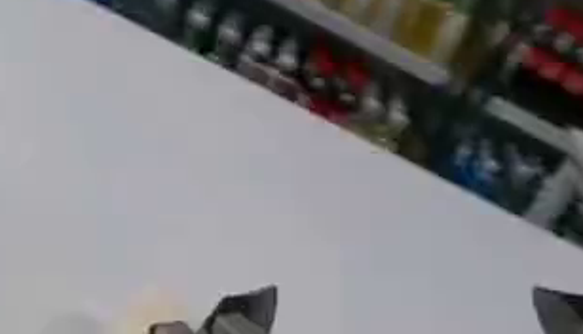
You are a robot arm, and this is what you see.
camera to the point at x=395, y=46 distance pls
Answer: 4.5 ft.
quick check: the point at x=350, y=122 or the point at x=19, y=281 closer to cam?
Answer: The point at x=19, y=281.
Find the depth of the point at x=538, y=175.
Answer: 5.0 ft.
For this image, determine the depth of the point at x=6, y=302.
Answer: 1.0 ft.
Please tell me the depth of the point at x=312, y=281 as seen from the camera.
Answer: 1.4 ft.
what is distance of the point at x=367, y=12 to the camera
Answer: 4.5 ft.
